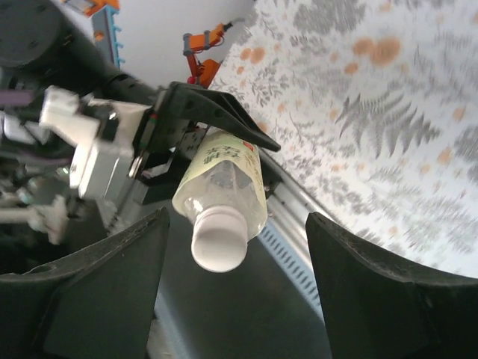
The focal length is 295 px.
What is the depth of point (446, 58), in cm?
40.6
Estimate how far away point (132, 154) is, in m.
0.190
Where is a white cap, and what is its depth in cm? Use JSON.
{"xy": [219, 241], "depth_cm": 15.5}
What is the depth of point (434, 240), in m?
0.383
